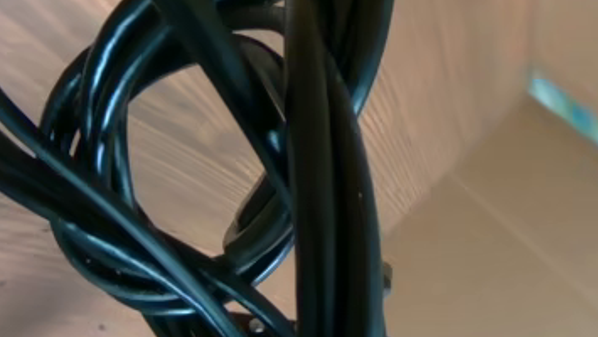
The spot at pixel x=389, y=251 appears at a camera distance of 0.970 metres.
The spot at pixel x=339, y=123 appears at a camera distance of 0.076 metres.
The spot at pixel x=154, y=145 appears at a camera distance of 0.467 metres.
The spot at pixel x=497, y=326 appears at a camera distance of 0.862 metres.
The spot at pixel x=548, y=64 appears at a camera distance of 0.867 metres.
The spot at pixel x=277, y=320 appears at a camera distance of 0.145 metres.
